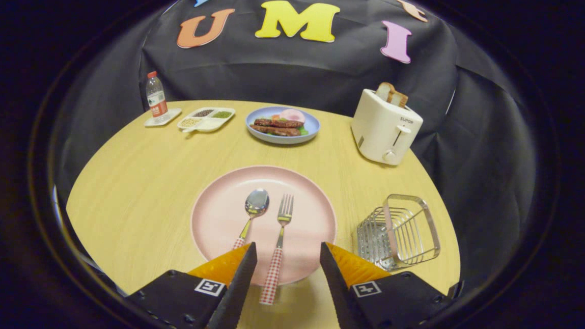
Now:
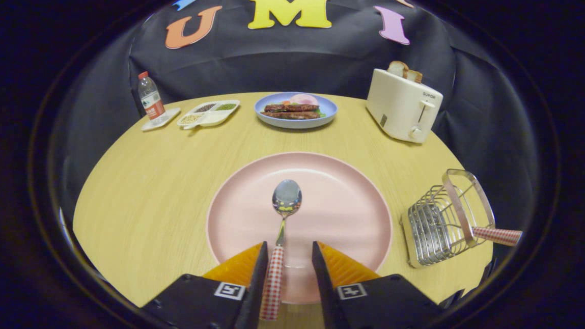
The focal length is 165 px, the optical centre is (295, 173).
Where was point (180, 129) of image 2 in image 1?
[179, 131]
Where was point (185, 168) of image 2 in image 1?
[179, 168]
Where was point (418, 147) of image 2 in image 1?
[392, 169]
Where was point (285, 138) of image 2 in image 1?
[268, 151]
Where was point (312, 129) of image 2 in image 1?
[293, 145]
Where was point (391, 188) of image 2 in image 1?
[351, 204]
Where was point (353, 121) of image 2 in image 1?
[333, 140]
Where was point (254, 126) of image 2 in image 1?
[243, 136]
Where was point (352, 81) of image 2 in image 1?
[345, 98]
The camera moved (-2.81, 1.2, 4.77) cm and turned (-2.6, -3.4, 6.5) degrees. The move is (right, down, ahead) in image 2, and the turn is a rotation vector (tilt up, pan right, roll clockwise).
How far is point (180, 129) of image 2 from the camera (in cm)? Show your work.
Match in image 1: (179, 131)
Lens distortion: too large to triangulate
Depth ≈ 33.8 cm
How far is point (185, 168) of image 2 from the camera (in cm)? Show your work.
Match in image 1: (179, 168)
Lens distortion: too large to triangulate
Depth ≈ 23.6 cm
